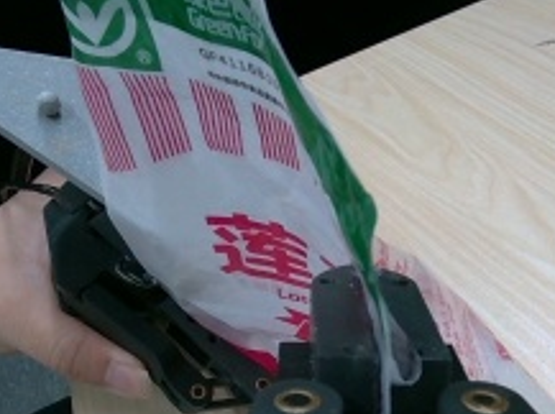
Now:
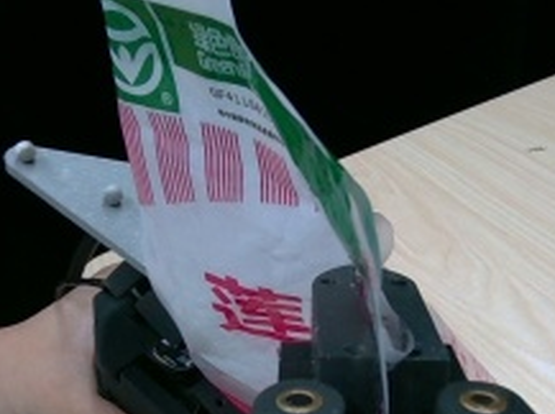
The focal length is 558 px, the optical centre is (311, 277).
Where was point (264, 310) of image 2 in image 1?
moved
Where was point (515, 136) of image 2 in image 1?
[525, 30]
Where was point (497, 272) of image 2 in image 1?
[501, 172]
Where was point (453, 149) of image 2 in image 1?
[456, 46]
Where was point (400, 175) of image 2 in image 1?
[397, 76]
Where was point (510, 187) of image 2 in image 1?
[518, 84]
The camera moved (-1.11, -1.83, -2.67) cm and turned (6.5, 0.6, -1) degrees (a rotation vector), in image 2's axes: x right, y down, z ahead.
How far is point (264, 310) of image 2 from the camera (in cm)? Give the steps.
Match in image 1: it moved, so can't triangulate
Depth ≈ 11.3 cm
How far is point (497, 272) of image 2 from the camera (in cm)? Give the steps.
Match in image 1: (501, 172)
Lens distortion: small
Without the rotation = (501, 172) rotated by (-6.5, -0.6, 1) degrees = (493, 240)
Parallax in y = 240 − 272 = -32 px
Pixels from centre = 240 − 277 = -37 px
Depth = (focal length × move down − pixels from centre × move ahead) / parallax = (558 × (-1.83) − (-37) × (-2.67)) / (-32) = (-1021.14 − 98.79) / (-32) = -1119.93 / (-32) = 35.0 cm
